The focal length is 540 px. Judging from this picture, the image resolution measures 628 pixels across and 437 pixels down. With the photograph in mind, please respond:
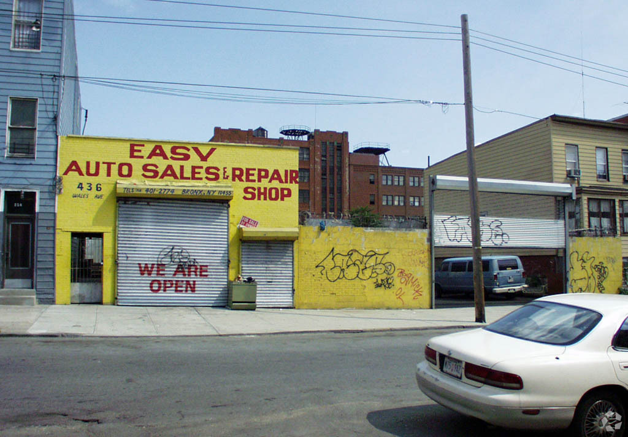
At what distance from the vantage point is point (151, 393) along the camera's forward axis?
23.5 ft

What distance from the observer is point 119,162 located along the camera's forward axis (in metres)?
17.8

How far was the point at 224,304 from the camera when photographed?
18.2 meters

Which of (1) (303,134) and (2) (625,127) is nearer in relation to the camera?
(2) (625,127)

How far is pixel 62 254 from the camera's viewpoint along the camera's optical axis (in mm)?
16969

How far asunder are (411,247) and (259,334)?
29.1ft

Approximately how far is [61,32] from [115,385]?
44.8 feet

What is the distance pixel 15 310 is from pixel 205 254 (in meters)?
5.78

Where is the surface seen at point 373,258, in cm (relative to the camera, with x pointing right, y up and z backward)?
(219, -145, -1989)

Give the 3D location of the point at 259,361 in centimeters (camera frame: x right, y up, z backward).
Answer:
(-96, -250, -955)

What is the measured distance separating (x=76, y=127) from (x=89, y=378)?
20.3 m

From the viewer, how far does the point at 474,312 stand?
776 inches

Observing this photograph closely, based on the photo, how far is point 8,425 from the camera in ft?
18.9

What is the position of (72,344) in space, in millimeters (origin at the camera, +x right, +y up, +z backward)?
(-4848, -2513, -10906)

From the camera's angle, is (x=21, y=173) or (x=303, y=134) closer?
(x=21, y=173)

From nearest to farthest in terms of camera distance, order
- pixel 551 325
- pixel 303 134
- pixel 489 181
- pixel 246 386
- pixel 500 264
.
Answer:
pixel 551 325 → pixel 246 386 → pixel 489 181 → pixel 500 264 → pixel 303 134

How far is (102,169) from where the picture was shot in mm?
17578

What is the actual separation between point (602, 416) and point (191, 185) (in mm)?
14837

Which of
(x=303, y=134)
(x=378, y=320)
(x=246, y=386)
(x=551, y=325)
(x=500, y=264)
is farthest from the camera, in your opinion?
(x=303, y=134)

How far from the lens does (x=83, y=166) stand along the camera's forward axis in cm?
1738

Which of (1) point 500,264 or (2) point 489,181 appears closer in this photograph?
(2) point 489,181

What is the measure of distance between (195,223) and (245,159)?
9.31 ft

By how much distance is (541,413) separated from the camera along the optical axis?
5047 mm
